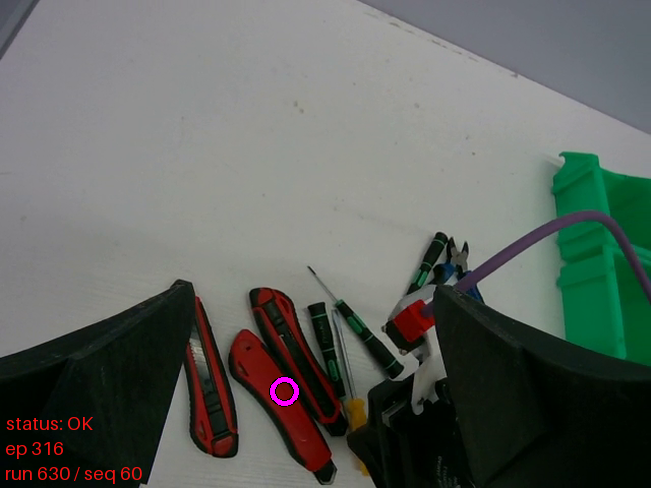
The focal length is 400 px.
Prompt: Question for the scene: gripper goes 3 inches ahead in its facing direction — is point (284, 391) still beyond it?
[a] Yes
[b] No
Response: [b]

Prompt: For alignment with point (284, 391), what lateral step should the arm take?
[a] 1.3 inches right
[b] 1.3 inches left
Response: [b]

